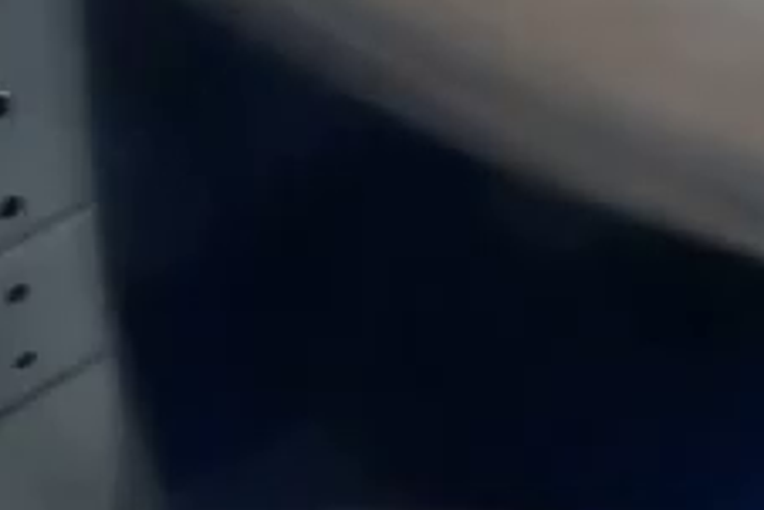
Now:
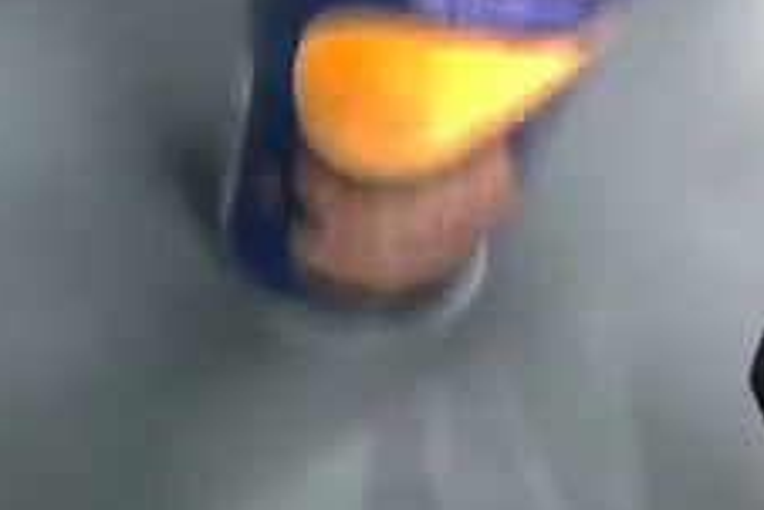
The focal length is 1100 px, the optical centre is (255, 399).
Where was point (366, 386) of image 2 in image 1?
out of view
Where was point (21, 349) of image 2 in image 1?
out of view
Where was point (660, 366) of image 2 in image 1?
out of view
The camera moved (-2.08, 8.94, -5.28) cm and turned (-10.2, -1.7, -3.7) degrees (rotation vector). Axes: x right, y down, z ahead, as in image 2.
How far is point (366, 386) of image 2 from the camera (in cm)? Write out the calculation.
Match in image 1: out of view, so can't triangulate
Depth ~ 24.9 cm
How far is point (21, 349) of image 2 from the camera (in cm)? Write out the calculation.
Match in image 1: out of view, so can't triangulate
Depth ~ 24.8 cm
